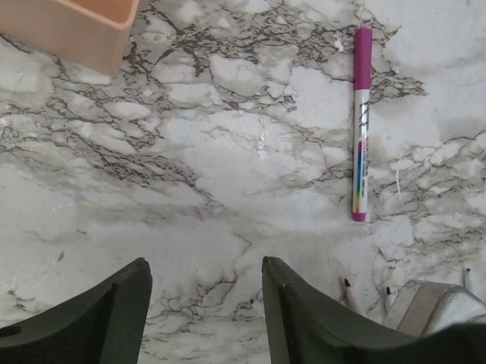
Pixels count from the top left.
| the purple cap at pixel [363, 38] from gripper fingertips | 212 mm. |
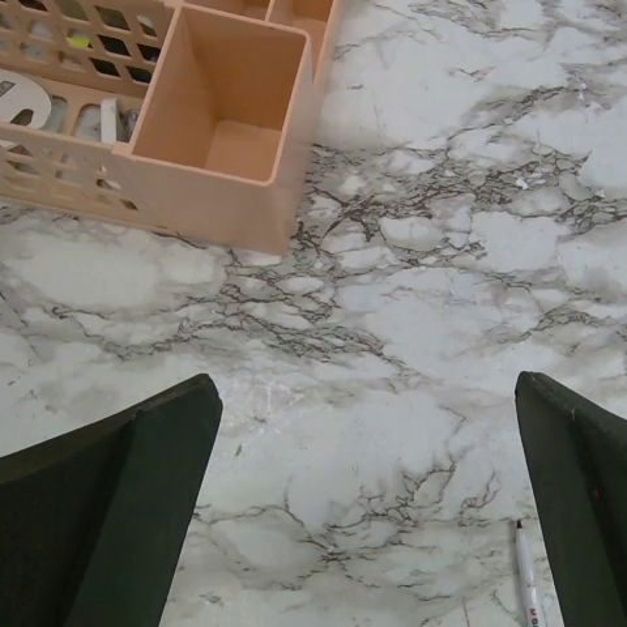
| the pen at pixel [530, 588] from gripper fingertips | 196 mm. |
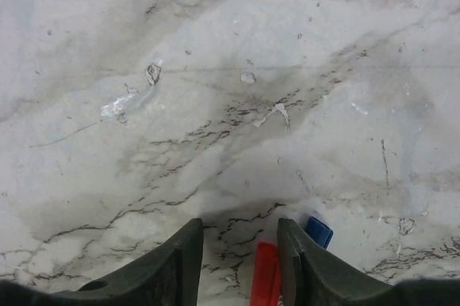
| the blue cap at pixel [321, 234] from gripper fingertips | 39 mm. |
